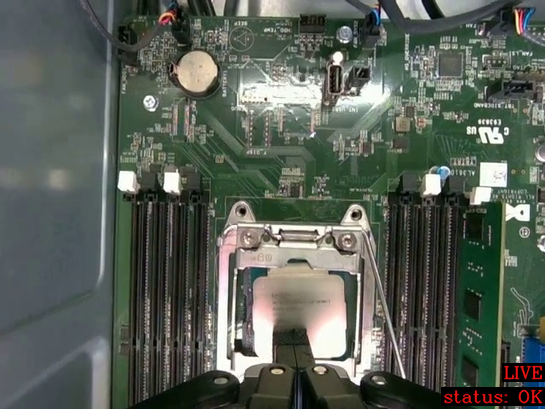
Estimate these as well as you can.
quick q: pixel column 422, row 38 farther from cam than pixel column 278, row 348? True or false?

True.

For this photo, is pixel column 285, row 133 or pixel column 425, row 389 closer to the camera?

Pixel column 425, row 389 is nearer.

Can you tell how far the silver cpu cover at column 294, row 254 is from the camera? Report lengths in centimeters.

It's roughly 16 cm from the lens.

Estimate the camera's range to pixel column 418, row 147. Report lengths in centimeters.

16 cm from the camera.

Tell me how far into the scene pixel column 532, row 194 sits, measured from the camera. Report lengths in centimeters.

It's roughly 16 cm from the lens.

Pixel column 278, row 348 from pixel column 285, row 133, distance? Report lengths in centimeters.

Around 10 cm, point to point.

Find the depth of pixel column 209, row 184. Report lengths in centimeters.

About 17 cm.

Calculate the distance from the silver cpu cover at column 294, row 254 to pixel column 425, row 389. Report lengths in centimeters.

approx 8 cm

